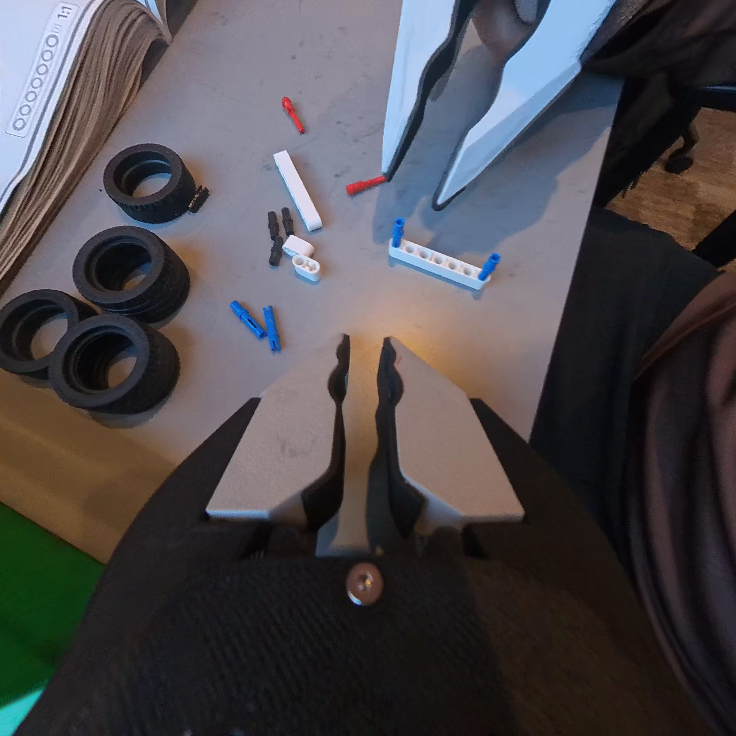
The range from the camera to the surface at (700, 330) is 217 mm.
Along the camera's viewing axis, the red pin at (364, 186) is 179 mm out.
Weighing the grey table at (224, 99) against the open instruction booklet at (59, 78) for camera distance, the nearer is the open instruction booklet.
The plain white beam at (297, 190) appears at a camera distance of 173 mm.
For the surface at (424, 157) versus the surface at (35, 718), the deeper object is the surface at (424, 157).
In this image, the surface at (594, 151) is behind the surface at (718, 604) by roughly 34 mm.
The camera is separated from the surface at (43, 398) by 149 mm.
